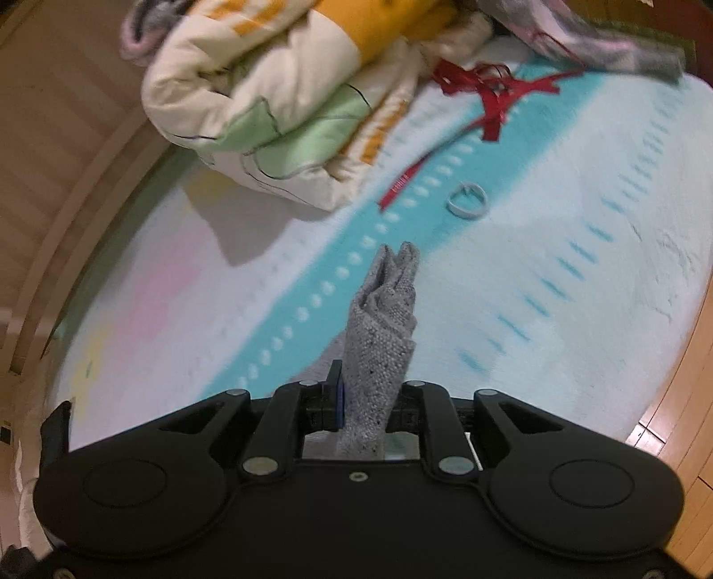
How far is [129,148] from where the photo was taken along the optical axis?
87.6cm

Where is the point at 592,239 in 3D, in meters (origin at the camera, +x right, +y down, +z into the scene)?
(0.160, -0.036, 0.187)

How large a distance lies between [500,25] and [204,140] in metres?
0.39

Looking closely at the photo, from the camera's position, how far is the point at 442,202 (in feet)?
0.88

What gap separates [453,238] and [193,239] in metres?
0.44

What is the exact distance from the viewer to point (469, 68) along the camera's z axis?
31.2 centimetres

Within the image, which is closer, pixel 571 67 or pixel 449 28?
pixel 571 67

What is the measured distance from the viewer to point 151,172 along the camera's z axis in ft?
3.20

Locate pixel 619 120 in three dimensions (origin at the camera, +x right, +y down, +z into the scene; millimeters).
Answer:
(238, -157, 205)

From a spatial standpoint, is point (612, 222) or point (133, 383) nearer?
point (612, 222)

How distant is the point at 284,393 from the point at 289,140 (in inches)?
10.62

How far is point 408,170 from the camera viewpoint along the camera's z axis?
0.30 metres

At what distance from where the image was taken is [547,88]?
0.26 m

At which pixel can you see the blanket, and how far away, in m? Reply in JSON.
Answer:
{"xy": [579, 276], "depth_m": 0.183}

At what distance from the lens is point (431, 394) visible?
9.2cm

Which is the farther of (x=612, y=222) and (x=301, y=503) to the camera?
(x=612, y=222)

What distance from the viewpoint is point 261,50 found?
0.766ft

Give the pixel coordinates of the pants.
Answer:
(384, 329)

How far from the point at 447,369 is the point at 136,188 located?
1.24 m
